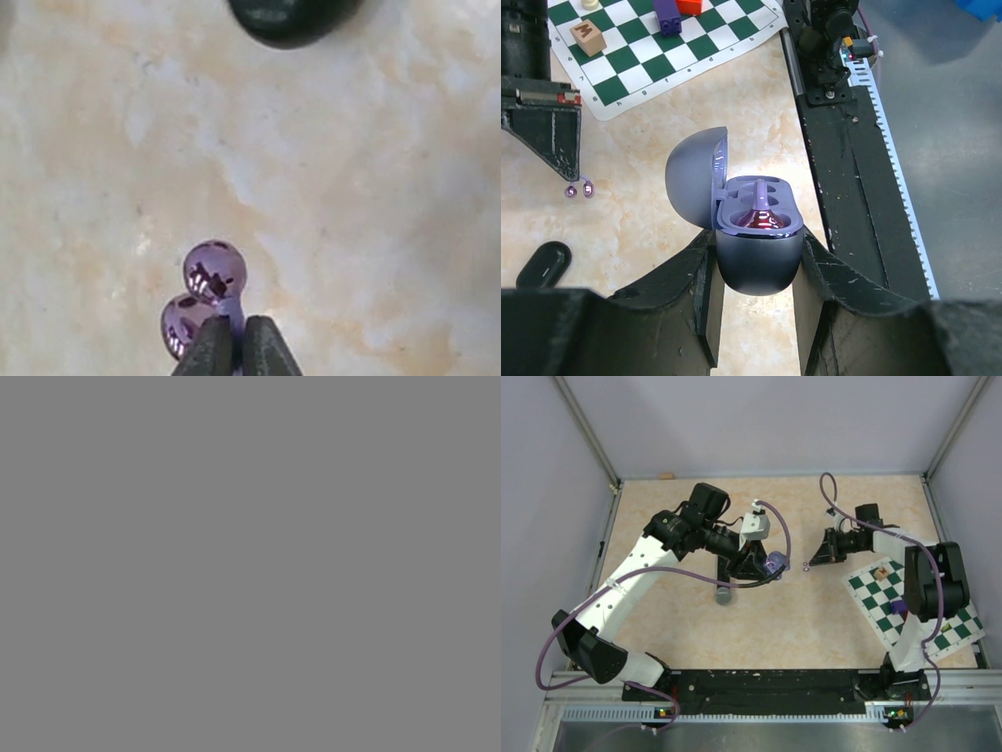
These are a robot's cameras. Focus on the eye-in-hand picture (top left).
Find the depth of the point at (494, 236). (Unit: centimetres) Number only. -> 17.2
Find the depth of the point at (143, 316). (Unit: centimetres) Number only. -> 28.0
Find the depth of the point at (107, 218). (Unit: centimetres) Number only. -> 29.3
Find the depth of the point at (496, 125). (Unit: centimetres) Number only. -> 17.0
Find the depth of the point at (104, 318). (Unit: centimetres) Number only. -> 30.0
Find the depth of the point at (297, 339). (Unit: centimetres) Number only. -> 22.2
